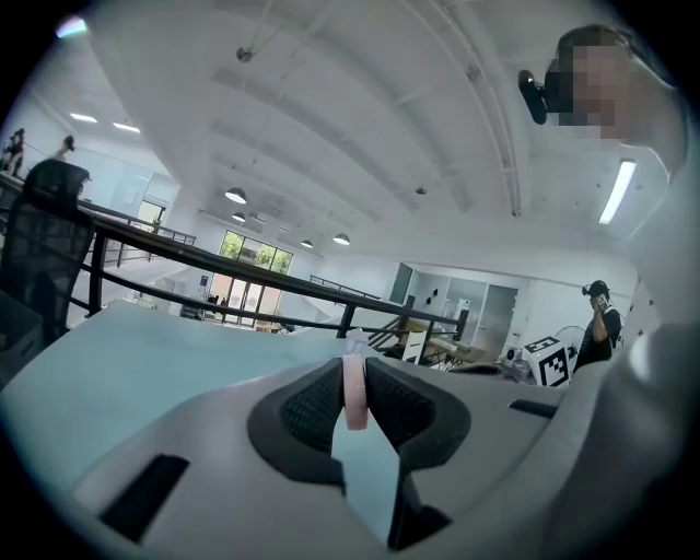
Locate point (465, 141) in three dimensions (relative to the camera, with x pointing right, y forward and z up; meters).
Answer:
(1.730, 1.783, 2.070)

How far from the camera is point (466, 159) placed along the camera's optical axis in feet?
6.84

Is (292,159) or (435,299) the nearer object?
(292,159)

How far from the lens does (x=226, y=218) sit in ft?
17.37

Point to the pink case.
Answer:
(356, 393)

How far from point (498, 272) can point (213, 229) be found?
885.5 centimetres

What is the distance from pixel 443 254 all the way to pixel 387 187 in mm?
2090

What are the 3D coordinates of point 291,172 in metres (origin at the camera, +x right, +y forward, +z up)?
(-1.599, 3.823, 2.803)

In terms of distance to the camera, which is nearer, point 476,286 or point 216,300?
point 476,286

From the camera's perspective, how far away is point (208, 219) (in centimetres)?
504.2

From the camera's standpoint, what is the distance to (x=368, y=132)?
92.68 inches

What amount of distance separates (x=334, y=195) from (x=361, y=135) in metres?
2.16

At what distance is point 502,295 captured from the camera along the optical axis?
11.555ft

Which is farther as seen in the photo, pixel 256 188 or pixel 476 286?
pixel 256 188

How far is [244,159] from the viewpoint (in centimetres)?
337.4

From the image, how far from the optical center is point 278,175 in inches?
159.48

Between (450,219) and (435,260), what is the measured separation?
1131 mm

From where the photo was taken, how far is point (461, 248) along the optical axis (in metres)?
3.35
